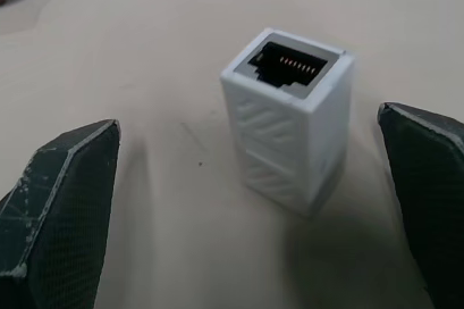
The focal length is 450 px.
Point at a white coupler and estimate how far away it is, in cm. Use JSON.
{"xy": [289, 116], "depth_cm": 8.1}
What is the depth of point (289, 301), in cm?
8.5
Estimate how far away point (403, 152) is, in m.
0.090
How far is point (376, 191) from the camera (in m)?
0.099
